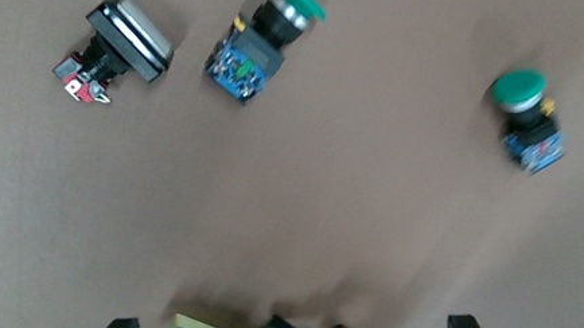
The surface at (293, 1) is three centimetres above the table.
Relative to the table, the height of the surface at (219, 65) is three centimetres.
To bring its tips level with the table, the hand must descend twenty-one centimetres.
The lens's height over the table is thirty-four centimetres.
